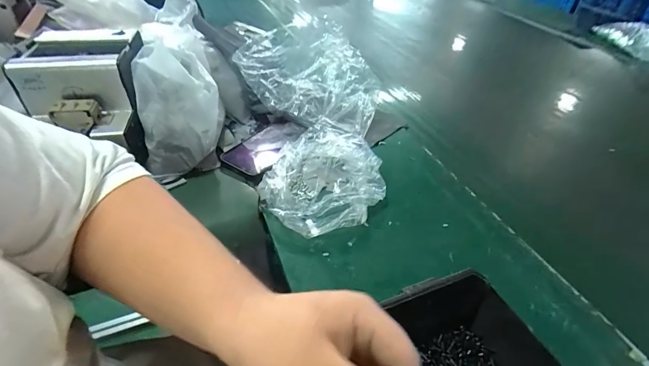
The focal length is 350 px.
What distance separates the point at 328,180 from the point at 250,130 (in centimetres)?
19.5

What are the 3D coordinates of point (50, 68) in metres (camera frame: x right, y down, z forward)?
(-0.338, -0.140, 0.432)

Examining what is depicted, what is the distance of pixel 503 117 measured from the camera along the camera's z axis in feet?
4.869

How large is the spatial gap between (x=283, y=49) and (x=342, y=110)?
152mm

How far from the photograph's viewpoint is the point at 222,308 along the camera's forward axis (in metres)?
0.225

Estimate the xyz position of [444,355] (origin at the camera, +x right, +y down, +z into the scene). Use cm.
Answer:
(10.7, 15.4, 31.3)

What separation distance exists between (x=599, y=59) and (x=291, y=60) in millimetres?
917

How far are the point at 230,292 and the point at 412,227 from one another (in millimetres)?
274

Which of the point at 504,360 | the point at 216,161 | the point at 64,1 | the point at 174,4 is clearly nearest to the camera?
the point at 504,360

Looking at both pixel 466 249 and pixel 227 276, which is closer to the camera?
pixel 227 276

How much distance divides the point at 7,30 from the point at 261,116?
409 millimetres

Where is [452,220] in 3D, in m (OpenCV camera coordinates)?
(0.165, 0.048, 0.452)

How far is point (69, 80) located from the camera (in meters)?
0.440

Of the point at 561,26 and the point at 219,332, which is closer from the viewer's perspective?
the point at 219,332

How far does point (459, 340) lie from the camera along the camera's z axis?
32.3cm

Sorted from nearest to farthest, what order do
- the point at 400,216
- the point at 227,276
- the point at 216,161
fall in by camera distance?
the point at 227,276
the point at 400,216
the point at 216,161

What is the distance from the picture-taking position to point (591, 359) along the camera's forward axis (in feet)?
1.073

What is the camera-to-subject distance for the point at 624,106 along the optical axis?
0.947m

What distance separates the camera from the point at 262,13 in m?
1.251

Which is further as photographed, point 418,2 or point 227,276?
point 418,2

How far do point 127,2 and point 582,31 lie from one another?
51.28 inches

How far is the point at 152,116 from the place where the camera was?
0.450 meters

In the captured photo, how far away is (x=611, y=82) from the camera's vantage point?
0.942 meters
